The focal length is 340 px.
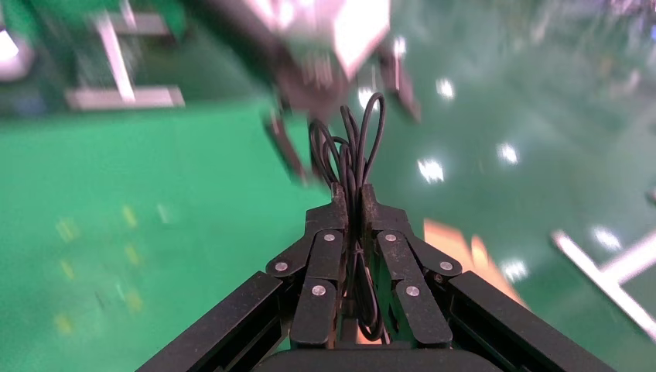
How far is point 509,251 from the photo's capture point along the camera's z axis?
4.875ft

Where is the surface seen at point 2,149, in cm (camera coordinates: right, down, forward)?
(-48.4, -6.0, 49.4)

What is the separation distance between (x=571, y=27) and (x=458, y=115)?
2444mm

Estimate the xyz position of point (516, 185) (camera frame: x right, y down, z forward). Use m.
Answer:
(1.011, -0.023, 1.824)

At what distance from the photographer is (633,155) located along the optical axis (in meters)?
2.266

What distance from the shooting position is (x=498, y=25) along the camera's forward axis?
3279 millimetres

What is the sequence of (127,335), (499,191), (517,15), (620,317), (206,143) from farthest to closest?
(517,15)
(499,191)
(620,317)
(206,143)
(127,335)

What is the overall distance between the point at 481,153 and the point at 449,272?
6.818 feet

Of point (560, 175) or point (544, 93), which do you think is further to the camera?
point (544, 93)

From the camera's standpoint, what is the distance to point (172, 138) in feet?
1.888

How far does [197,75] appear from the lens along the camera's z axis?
205.9 centimetres

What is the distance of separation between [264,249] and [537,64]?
3.312m

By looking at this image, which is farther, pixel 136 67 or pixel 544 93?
pixel 544 93

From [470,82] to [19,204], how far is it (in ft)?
8.901

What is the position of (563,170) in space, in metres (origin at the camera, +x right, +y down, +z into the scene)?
(1.389, -0.112, 1.993)

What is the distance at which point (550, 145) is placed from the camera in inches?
85.51

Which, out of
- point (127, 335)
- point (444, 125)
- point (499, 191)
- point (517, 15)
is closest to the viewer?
point (127, 335)

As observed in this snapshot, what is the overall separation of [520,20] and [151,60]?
3.484 m

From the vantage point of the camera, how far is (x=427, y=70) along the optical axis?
8.253 ft

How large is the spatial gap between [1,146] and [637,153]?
3.157 m

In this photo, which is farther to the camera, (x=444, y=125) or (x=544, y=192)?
(x=444, y=125)

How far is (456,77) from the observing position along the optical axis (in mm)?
2557

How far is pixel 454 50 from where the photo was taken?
279.7cm
